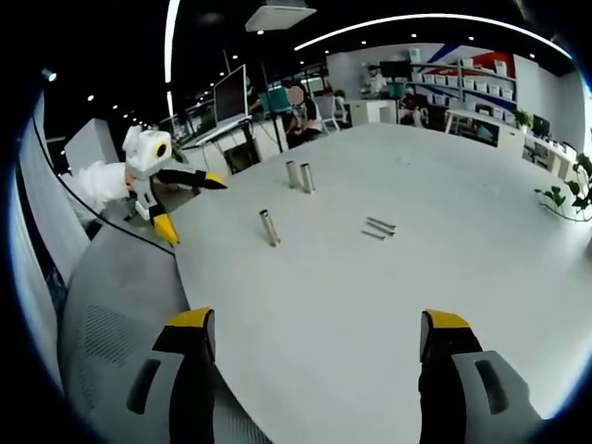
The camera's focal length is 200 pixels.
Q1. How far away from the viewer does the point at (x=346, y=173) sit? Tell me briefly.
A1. I'd say 0.48 metres.

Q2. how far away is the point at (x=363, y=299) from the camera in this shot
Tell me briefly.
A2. Roughly 0.21 metres from the viewpoint.

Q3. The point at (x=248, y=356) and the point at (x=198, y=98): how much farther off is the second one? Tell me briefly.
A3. Roughly 3.43 metres.

